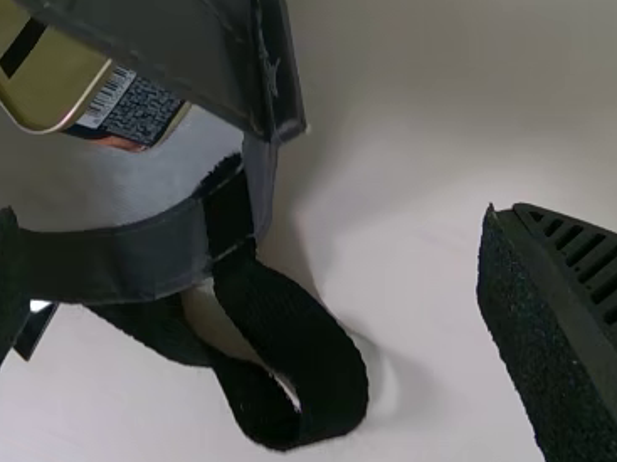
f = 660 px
Input: For the surface at (91, 266) and the loose handle seen at (333, 370), which is farther from the camera?
Output: surface at (91, 266)
Input: Has the tin seen at (32, 59) got more than 3.4 in of space between it and the camera?
Output: yes
Input: The surface at (511, 194) from the surface at (525, 98), distance in inches? A rough figure will do. Leave out the unit.
Output: 1
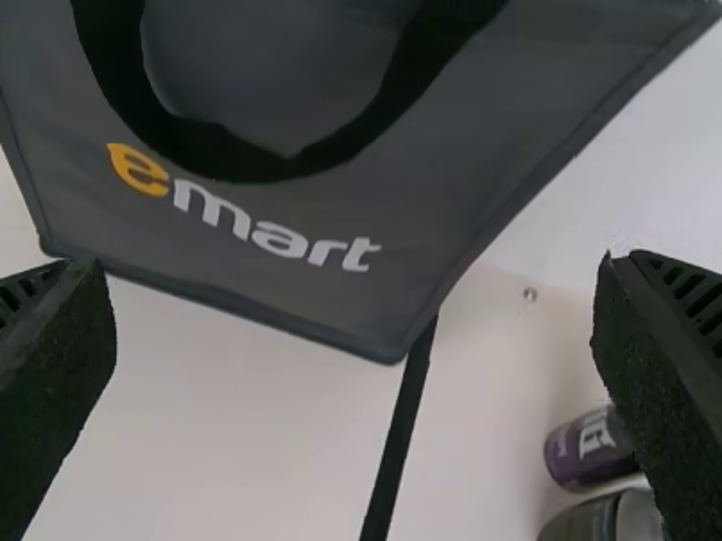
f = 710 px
Input: For the surface at (481, 420) and the surface at (153, 124), which is farther from the camera?
Output: surface at (481, 420)
Input: Has the can seen at (593, 450) got more than 30 in of space between it and the camera?
Output: no
Input: The can seen at (593, 450) from the surface at (43, 362), distance in inches? A rough figure will do. Leave out the unit.
Output: 19
